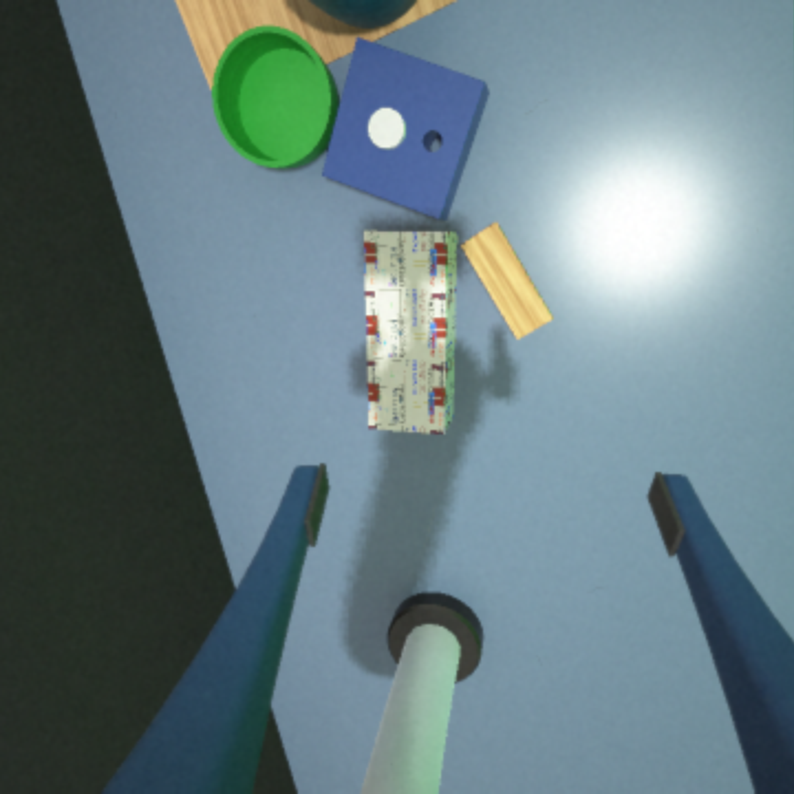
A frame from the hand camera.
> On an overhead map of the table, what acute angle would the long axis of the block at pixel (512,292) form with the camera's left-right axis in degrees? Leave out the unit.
56
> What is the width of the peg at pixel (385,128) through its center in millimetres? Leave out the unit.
25
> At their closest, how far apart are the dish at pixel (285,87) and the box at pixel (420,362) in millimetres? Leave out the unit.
69
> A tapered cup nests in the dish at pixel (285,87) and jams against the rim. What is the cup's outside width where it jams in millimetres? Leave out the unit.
82
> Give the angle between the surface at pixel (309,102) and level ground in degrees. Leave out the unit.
0
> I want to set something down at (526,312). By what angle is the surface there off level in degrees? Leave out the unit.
0
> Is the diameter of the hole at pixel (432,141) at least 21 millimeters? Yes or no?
No.
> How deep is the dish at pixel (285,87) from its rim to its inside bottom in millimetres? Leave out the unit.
26
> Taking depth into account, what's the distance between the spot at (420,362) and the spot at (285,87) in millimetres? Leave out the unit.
229
